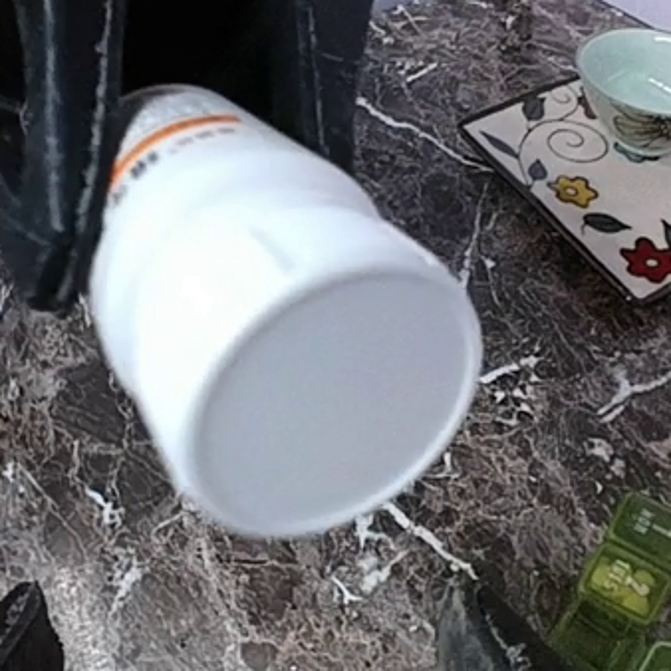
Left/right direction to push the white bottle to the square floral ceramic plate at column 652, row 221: right.
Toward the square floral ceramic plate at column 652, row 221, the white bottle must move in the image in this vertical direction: up.
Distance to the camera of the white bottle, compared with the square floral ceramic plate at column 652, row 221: closer.
